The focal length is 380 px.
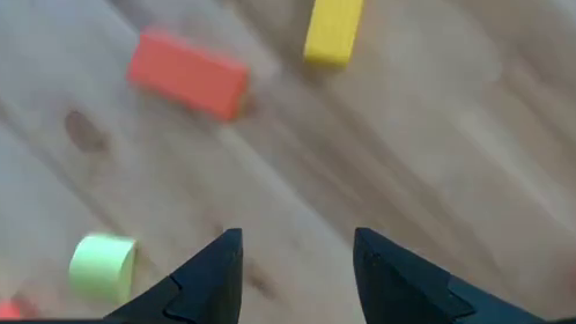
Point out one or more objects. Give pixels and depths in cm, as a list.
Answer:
- yellow bar (336, 16): 19.9 cm
- green cylinder (103, 264): 19.8 cm
- red block (189, 74): 20.1 cm

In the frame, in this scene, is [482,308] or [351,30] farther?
[351,30]

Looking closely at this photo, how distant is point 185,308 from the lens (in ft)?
0.195

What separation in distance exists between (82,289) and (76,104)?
0.358ft

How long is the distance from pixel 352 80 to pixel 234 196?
93 millimetres

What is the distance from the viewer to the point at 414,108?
0.691 ft

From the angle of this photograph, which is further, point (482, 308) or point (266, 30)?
point (266, 30)

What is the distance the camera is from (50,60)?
22.1 cm

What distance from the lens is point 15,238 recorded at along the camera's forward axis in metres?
0.219

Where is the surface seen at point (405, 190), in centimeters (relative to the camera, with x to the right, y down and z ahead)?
(6.4, 1.6, 21.0)

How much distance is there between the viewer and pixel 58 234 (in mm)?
218

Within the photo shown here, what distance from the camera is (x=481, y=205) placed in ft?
0.680

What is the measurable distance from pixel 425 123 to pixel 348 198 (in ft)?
0.191

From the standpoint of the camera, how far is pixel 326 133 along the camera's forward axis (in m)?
0.213

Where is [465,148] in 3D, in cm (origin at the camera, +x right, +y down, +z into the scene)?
(9.6, -0.7, 20.9)

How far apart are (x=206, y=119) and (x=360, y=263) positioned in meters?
0.144

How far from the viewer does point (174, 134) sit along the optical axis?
216 millimetres

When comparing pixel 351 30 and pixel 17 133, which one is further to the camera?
pixel 17 133
